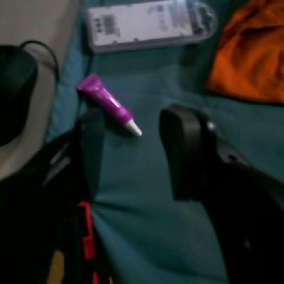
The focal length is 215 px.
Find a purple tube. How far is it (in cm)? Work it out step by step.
Position in the image: (109, 104)
Opposite edges: (84, 80), (136, 123)
Span in the image = √((136 − 84)² + (123 − 80)²) = 67 px
True span ≈ 7.1 cm
Distance = focal length × true span ÷ span in the image = 215 × 7.1 ÷ 67 = 22.8 cm
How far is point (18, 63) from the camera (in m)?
0.202
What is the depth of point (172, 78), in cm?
23.8
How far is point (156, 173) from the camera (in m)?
0.221
